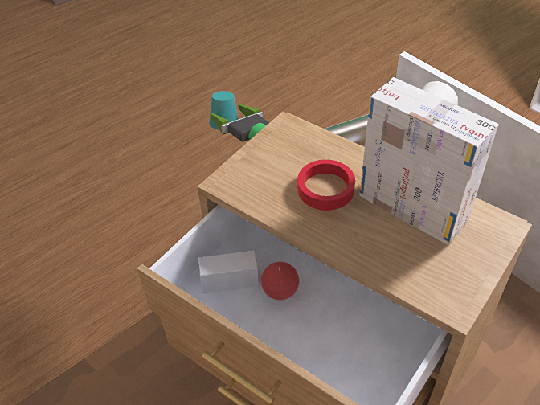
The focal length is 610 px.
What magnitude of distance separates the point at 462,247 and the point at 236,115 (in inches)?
33.29

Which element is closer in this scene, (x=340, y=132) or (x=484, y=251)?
(x=484, y=251)

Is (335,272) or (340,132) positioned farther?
(340,132)

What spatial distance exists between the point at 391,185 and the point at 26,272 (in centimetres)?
183.9

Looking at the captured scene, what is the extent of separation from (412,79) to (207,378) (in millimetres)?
854

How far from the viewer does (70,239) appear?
2483 mm

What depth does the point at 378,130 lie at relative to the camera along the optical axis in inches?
35.44

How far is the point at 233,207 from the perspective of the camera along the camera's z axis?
3.346 feet

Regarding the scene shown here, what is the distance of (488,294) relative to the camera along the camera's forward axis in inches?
34.74

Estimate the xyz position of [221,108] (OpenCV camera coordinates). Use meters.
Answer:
(-0.126, -0.243, 1.596)

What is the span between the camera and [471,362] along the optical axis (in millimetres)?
1267

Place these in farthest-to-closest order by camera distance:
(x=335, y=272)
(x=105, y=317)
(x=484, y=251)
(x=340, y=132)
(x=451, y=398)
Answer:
(x=105, y=317), (x=340, y=132), (x=451, y=398), (x=335, y=272), (x=484, y=251)

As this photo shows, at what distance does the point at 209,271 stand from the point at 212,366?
17.9 centimetres

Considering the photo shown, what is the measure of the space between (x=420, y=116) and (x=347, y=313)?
1.202 feet

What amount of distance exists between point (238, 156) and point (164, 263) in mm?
234

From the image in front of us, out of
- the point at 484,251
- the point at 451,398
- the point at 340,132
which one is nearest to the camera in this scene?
the point at 484,251

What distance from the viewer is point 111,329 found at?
2195 millimetres

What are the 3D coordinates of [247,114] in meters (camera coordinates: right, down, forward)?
(-0.058, -0.232, 1.619)

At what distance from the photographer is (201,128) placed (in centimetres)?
292.1

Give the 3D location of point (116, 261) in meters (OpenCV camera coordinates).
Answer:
(-0.595, 0.229, 2.400)

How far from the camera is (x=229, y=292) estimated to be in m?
1.064

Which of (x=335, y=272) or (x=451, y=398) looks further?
(x=451, y=398)

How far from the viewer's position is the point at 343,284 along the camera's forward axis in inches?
41.98
